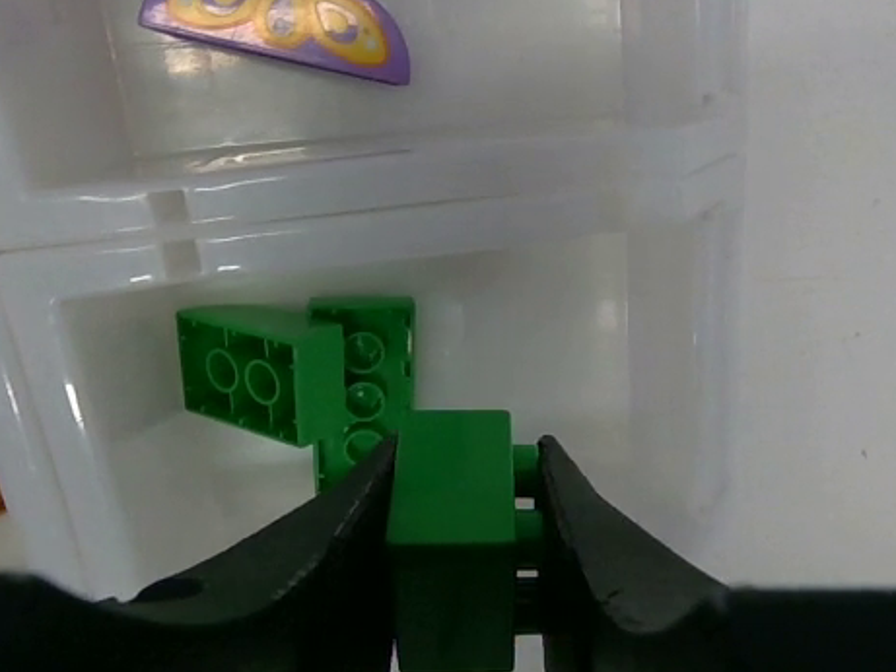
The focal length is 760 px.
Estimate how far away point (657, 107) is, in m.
0.21
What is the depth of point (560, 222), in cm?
16.2
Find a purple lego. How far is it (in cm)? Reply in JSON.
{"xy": [251, 6], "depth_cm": 17.5}
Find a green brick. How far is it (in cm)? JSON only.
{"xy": [453, 492], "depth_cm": 12.1}
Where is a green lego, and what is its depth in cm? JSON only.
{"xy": [263, 371], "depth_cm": 21.3}
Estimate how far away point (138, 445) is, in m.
0.17
